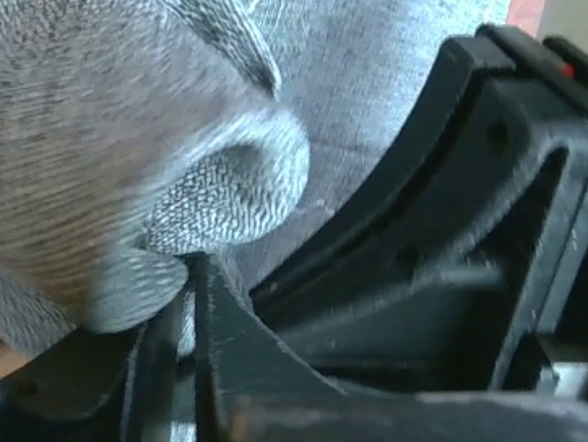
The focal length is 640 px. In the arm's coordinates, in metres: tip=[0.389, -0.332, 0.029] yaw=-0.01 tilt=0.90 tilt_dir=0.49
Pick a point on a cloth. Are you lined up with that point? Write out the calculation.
Cloth: pixel (143, 7)
Going straight down, the gripper lands at: (148, 242)
Gap right in the image: about -0.018 m
Gap up in the image: about 0.064 m
Image right, in the arm's axes = (cos(yaw), sin(yaw)) = (cos(-0.01), sin(-0.01)) = (1.000, -0.010)
Image up, in the arm's axes = (-sin(yaw), cos(yaw)) = (0.010, 1.000)
Move = gap right * image right + gap up * image up = -0.018 * (1.000, -0.010) + 0.064 * (0.010, 1.000) = (-0.017, 0.064) m
Target = tip + move = (0.389, -0.332) + (-0.017, 0.064) = (0.372, -0.268) m
Distance to move = sqrt((-0.017)^2 + 0.064^2) = 0.066 m
Lined up (within 0.02 m)? 0.066 >= 0.02, so no
